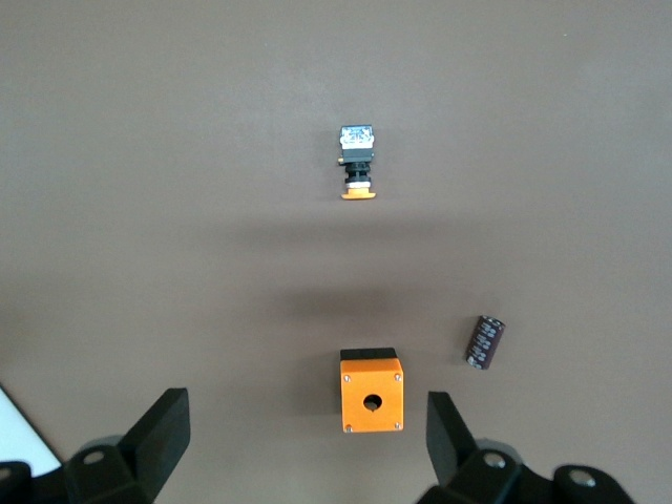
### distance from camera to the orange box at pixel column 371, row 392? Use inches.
approximately 18.5 inches

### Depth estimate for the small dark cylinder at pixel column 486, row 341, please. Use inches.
approximately 19.7 inches

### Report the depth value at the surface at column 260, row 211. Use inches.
approximately 19.0 inches

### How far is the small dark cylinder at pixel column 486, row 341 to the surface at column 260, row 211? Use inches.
approximately 12.5 inches

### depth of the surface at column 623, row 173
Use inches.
approximately 18.9 inches

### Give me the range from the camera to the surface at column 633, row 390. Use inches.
approximately 21.5 inches

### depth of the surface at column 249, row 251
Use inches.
approximately 19.5 inches

